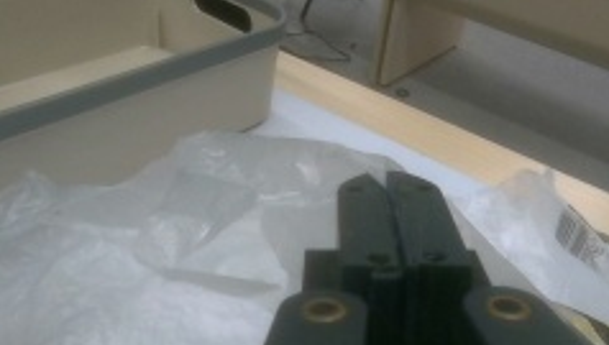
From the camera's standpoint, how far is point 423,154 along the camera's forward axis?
1.472 ft

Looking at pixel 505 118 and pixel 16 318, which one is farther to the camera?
pixel 505 118

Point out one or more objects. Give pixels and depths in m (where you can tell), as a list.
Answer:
- printed label [579,231]: 0.303 m
- crumpled clear plastic bag [49,284]

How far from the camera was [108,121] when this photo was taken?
1.139 ft

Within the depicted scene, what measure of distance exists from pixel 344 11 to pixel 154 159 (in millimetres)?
2180

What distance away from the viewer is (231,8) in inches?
18.99

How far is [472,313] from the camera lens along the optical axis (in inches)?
2.65

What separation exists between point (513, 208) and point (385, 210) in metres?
0.27

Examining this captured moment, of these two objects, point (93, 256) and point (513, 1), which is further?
point (513, 1)

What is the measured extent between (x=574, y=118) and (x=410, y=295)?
205.7 centimetres

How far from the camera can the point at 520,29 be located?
5.093 ft

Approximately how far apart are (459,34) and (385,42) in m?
0.55

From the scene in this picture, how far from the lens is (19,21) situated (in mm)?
467

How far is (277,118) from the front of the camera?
0.48 metres

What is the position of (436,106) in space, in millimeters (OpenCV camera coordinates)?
(450, -226, 1876)

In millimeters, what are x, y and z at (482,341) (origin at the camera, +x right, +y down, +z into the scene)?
(21, 19, 63)

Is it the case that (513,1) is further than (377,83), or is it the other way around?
(377,83)

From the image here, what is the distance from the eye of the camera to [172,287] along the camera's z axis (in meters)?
0.32
